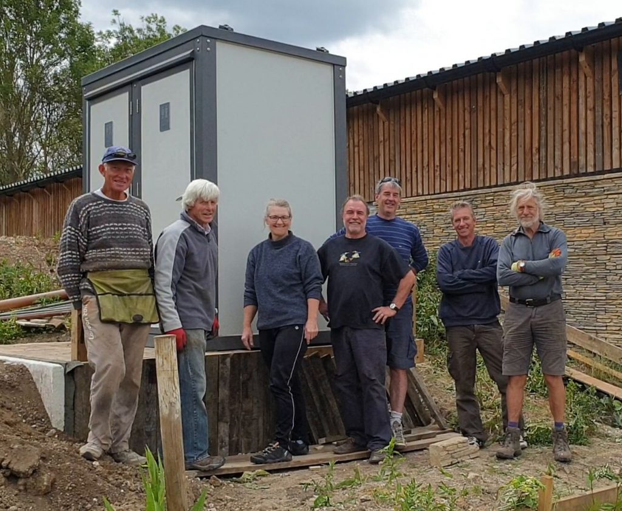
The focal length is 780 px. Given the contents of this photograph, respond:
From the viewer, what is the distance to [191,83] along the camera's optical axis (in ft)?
20.7

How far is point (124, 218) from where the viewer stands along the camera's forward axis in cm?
507

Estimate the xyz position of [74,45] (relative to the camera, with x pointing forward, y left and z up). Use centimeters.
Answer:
(3144, 950, 842)

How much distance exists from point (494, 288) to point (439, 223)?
25.0 feet

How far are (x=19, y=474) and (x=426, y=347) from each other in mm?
6698

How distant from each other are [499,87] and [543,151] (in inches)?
53.5

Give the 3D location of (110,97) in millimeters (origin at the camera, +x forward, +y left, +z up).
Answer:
(7227, 1854, 1458)

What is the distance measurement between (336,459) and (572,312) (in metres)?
7.71

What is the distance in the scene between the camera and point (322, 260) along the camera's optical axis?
6.10 metres

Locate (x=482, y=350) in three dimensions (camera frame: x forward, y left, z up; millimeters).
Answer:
(6414, -1406, -777)

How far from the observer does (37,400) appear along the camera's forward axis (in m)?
5.64

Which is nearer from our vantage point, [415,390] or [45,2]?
[415,390]

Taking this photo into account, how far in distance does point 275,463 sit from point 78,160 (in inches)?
1132

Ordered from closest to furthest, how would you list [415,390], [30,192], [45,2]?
[415,390] < [30,192] < [45,2]

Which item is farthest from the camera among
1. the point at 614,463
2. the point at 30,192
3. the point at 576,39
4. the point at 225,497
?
the point at 30,192

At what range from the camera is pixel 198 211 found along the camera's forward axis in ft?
17.6

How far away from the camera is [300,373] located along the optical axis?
6.77m

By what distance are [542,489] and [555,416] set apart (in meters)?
1.78

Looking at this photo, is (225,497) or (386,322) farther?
(386,322)

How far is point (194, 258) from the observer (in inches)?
211

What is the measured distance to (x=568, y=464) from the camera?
19.2 feet

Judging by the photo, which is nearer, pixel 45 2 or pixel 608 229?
pixel 608 229

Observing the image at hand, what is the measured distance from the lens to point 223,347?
6332mm
